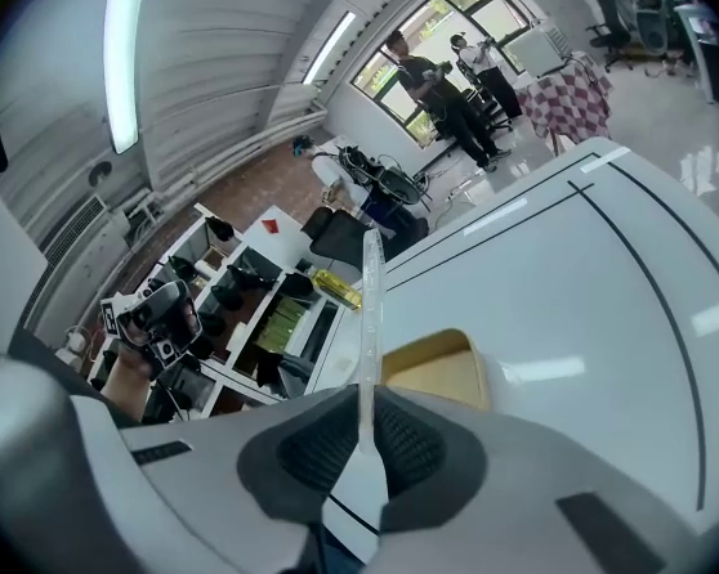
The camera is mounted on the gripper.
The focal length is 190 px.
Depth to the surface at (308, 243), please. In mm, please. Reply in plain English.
From where the picture was taken, the surface at (308, 243) is about 2103 mm away.
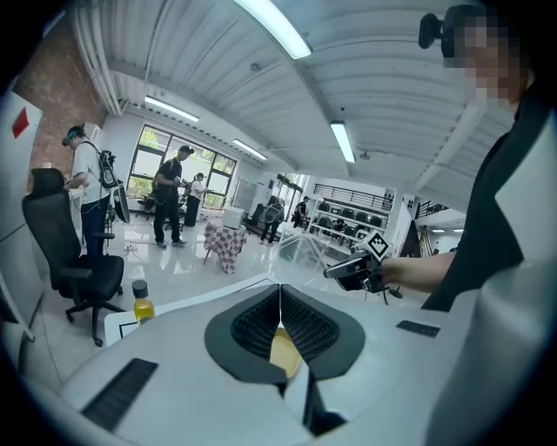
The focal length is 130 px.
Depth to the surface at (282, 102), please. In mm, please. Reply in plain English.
From where the picture was taken, the surface at (282, 102) is about 1903 mm away.
